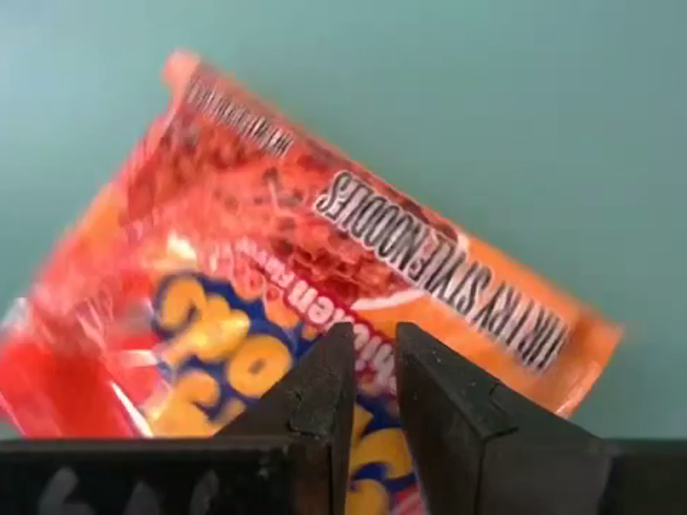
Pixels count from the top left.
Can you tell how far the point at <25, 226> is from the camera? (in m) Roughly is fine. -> About 0.17 metres from the camera.
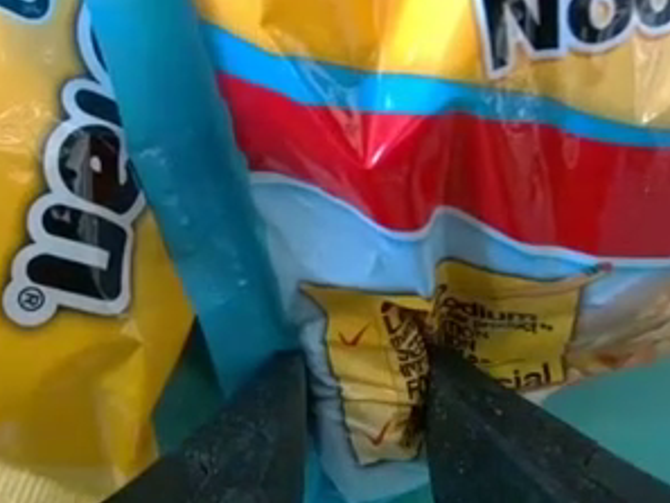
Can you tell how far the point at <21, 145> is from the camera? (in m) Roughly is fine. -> About 0.08 metres from the camera.
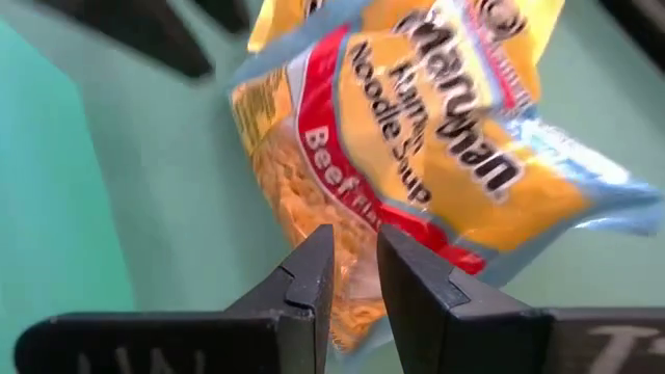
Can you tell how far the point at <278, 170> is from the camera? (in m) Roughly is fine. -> About 0.13 metres from the camera.
